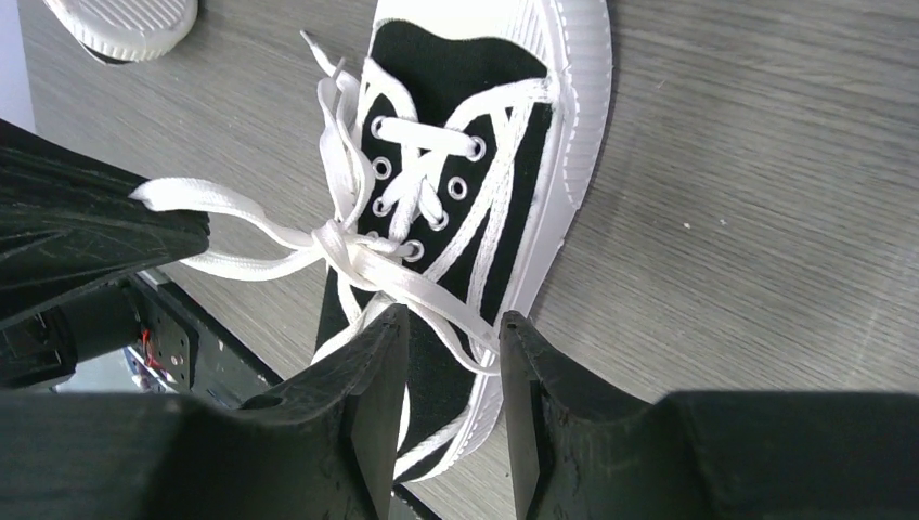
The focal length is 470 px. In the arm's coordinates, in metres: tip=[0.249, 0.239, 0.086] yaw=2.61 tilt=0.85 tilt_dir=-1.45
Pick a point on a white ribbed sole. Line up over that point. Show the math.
White ribbed sole: at (579, 33)
Spot straight below the gripper: (504, 289)
Error right in the picture ≈ 0.021 m
Error up in the picture ≈ 0.088 m
Picture right, in the arm's axes = (cos(yaw), sin(yaw)) = (cos(2.61), sin(2.61)) = (-0.862, 0.507)
Picture up, in the arm's axes = (-sin(yaw), cos(yaw)) = (-0.507, -0.862)
Move = error right · picture right + error up · picture up = 0.021 · (-0.862, 0.507) + 0.088 · (-0.507, -0.862) = (-0.063, -0.065) m
New position = tip + move = (0.249, 0.239) + (-0.063, -0.065) = (0.186, 0.174) m
Length of the move = √((-0.063)² + (-0.065)²) = 0.091 m
Lined up before moving (within 0.02 m)? 0.091 ≥ 0.02, so no
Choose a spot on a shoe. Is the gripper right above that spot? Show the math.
Shoe: at (461, 140)
Spot straight below the gripper: (504, 289)
Error right in the picture ≈ -0.012 m
Error up in the picture ≈ 0.054 m
Picture right, in the arm's axes = (cos(yaw), sin(yaw)) = (cos(2.61), sin(2.61)) = (-0.862, 0.507)
Picture up, in the arm's axes = (-sin(yaw), cos(yaw)) = (-0.507, -0.862)
Move = error right · picture right + error up · picture up = -0.012 · (-0.862, 0.507) + 0.054 · (-0.507, -0.862) = (-0.017, -0.053) m
New position = tip + move = (0.249, 0.239) + (-0.017, -0.053) = (0.232, 0.186) m
Length of the move = √((-0.017)² + (-0.053)²) = 0.056 m
Lined up (within 0.02 m)? 0.056 ≥ 0.02, so no
